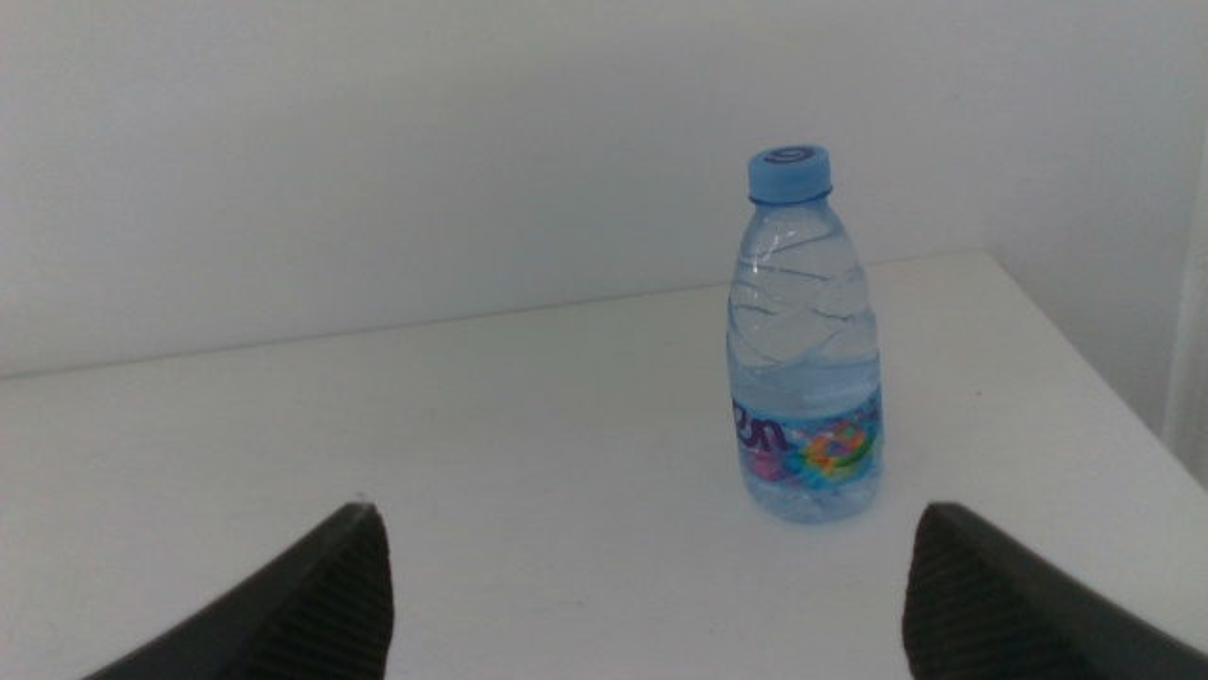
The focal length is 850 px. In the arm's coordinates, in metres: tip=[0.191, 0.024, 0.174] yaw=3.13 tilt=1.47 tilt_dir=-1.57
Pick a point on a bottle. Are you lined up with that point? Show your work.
Bottle: pixel (803, 357)
Going straight down, the gripper lands: below the image
Error right in the image ≈ 0.061 m
Error up in the image ≈ 0.206 m
Image right, in the arm's axes = (cos(yaw), sin(yaw)) = (cos(3.13), sin(3.13)) = (-1.000, 0.012)
Image up, in the arm's axes = (-sin(yaw), cos(yaw)) = (-0.012, -1.000)
Move = error right × image right + error up × image up = 0.061 × (-1.000, 0.012) + 0.206 × (-0.012, -1.000) = (-0.063, -0.205) m
New position = tip + move = (0.191, 0.024) + (-0.063, -0.205) = (0.128, -0.181) m
Distance to move = √((-0.063)² + (-0.205)²) = 0.214 m
Lined up (within 0.02 m)? 0.214 ≥ 0.02, so no
